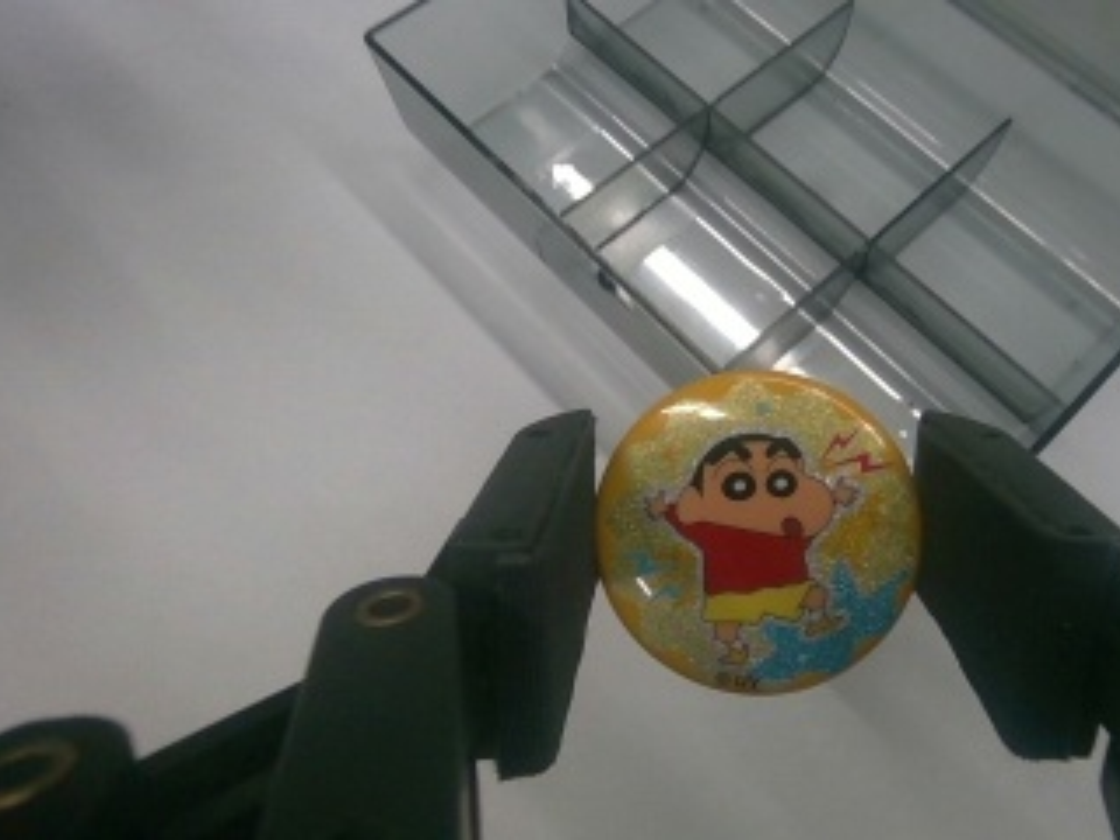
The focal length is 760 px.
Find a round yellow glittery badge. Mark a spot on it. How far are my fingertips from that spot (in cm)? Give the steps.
Where the fingertips would meet: pixel (735, 464), depth ≈ 11.2 cm
Round yellow glittery badge: pixel (761, 519), depth ≈ 8.5 cm
Ahead = object depth − fingertip depth = 8.5 − 11.2 = -2.7 cm
Right of the fingertips ≈ 0.1 cm
Down from the fingertips ≈ 0.5 cm
Distance = √(ahead² + right² + down²) = √((-2.7)² + 0.1² + 0.5²) = 2.7 cm
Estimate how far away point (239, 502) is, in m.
0.189
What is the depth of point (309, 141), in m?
0.229
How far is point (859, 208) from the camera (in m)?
0.225
